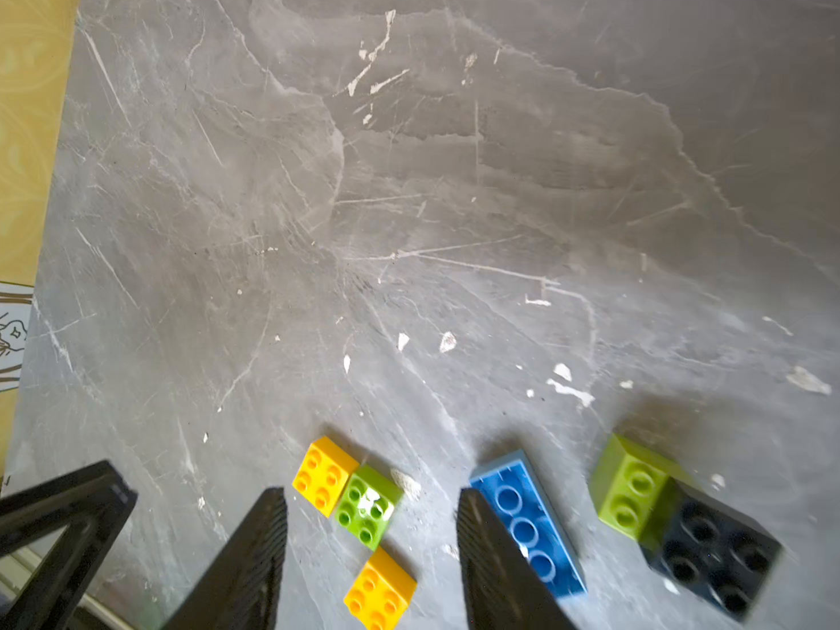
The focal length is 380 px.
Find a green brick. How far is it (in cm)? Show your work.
Pixel: (372, 495)
Edge pixels: (343, 494), (390, 518)
Size in the image = √((390 − 343)² + (518 − 494)²) = 53 px
Physical size ≈ 3.1 cm
Depth = focal length × physical size ÷ size in the image = 380 × 3.1 ÷ 53 = 22.2 cm
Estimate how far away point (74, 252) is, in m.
0.390
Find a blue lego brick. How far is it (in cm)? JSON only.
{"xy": [505, 479], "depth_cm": 20.9}
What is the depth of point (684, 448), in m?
0.195
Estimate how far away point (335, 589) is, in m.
0.261
